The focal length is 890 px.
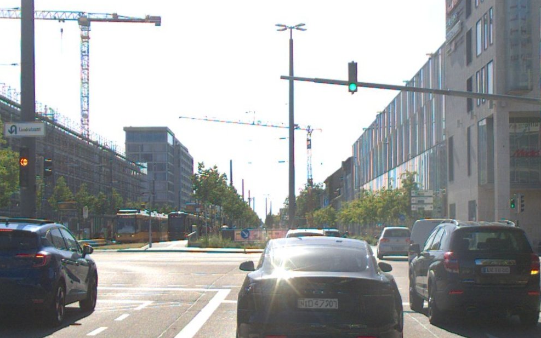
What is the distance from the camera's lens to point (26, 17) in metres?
25.9

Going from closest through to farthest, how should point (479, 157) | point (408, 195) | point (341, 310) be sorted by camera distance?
1. point (341, 310)
2. point (479, 157)
3. point (408, 195)

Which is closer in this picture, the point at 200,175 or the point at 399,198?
the point at 200,175

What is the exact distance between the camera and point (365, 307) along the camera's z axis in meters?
9.51

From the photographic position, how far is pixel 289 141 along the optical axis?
61.3 m

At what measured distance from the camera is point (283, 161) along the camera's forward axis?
6134 centimetres

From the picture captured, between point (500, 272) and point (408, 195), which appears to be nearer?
point (500, 272)

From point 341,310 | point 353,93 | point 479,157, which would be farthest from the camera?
point 479,157

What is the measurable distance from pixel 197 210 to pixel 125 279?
1985 inches

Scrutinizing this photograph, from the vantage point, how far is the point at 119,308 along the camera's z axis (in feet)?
55.2

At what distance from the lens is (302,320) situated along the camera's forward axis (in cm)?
942

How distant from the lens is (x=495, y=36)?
6040 centimetres

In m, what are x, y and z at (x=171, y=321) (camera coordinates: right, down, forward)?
(-1.65, 2.43, 14.71)

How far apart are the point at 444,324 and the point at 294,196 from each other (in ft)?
153

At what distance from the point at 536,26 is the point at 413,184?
51996mm

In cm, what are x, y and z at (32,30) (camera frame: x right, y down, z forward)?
(-680, -377, 2599)

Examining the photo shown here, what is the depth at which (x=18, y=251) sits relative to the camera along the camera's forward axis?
44.2 ft

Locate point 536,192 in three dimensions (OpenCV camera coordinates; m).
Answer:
(19.97, 1.67, 65.47)

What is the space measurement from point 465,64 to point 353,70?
4640cm

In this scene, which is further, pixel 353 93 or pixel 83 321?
pixel 353 93

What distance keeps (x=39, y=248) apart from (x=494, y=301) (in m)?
7.10

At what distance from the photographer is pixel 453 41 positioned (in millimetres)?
73295

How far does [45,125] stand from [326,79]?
321 inches
